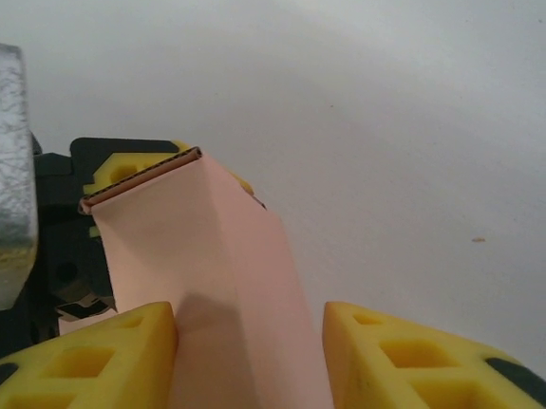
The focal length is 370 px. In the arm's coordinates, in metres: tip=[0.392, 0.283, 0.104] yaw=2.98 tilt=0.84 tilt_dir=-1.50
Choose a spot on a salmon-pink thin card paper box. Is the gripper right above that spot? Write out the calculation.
Salmon-pink thin card paper box: pixel (215, 268)
Where the gripper would land: (247, 321)
Offset right in the image ≈ -0.005 m
Offset up in the image ≈ 0.012 m
Image right, in the arm's axes = (cos(yaw), sin(yaw)) = (cos(2.98), sin(2.98)) = (-0.987, 0.161)
Image up, in the arm's axes = (-sin(yaw), cos(yaw)) = (-0.161, -0.987)
Move = offset right × image right + offset up × image up = -0.005 × (-0.987, 0.161) + 0.012 × (-0.161, -0.987) = (0.003, -0.013) m
Goal = tip + move = (0.392, 0.283) + (0.003, -0.013) = (0.395, 0.270) m
Length of the move = √(0.003² + (-0.013)²) = 0.013 m
Lined up (within 0.02 m)? 0.013 < 0.02, so yes
